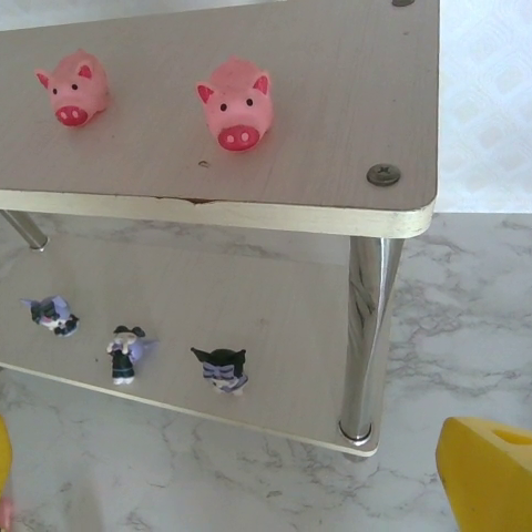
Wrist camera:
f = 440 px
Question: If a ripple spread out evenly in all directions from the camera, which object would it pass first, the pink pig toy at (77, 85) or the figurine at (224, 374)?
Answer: the pink pig toy

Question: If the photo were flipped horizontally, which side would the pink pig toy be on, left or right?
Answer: right

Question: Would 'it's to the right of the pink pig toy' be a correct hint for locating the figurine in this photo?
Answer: yes

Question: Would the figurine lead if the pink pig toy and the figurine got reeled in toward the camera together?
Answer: no

